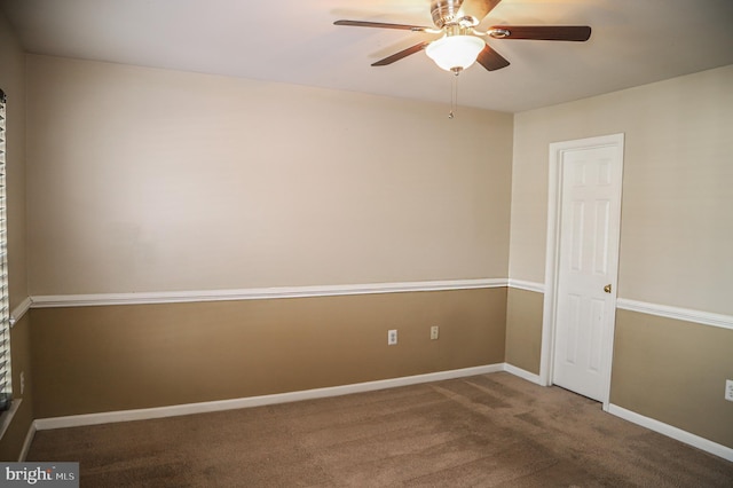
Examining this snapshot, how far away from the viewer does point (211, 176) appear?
3.39m

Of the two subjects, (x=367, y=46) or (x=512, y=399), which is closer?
(x=367, y=46)

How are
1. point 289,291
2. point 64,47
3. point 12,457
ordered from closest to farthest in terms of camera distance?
point 12,457 < point 64,47 < point 289,291

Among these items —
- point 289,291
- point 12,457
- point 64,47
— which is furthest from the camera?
point 289,291

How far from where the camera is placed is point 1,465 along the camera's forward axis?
6.90 ft

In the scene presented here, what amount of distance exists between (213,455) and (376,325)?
5.31 ft

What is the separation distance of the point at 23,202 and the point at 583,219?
398 centimetres

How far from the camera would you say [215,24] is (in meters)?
2.44

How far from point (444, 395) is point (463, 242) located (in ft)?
4.44

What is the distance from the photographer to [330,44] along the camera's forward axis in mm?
2717

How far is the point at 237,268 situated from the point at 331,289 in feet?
2.45

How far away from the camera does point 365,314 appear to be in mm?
3943

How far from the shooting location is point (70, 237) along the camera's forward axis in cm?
308

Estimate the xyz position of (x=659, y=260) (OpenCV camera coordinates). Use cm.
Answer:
(204, 12, 335)

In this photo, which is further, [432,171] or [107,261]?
[432,171]

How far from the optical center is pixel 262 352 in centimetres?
360

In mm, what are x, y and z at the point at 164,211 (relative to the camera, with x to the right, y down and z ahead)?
(-1387, -224, 3287)

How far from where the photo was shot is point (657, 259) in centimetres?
335

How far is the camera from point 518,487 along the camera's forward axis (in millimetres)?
2580

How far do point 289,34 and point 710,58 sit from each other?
247cm

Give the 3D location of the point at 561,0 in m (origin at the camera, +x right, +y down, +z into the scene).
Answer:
(0.86, -1.07, 2.11)

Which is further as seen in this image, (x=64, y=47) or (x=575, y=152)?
(x=575, y=152)

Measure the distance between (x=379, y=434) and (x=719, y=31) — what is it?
9.77 ft
